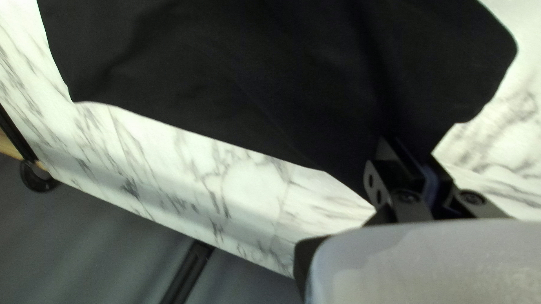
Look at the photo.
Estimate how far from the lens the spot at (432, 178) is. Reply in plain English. The z-distance from the camera to the spot at (432, 178) is 11.7 cm.
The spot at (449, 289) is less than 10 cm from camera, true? yep
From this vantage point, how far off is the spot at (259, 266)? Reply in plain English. The spot at (259, 266) sits 72.1 cm from the camera.
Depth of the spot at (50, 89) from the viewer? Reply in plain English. The distance between the lens and the spot at (50, 89) is 49.8 cm.
